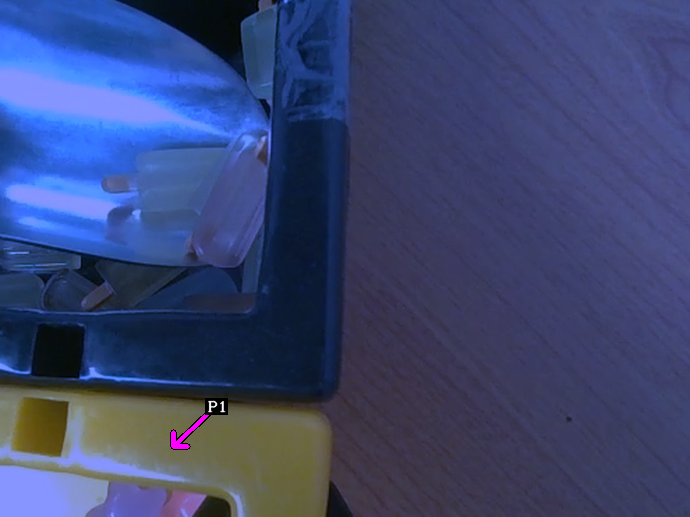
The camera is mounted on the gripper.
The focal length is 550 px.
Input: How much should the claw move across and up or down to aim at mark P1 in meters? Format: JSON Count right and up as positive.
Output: {"right_m": -0.013, "up_m": 0.028}
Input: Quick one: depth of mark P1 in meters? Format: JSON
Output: {"result_m": 0.068}
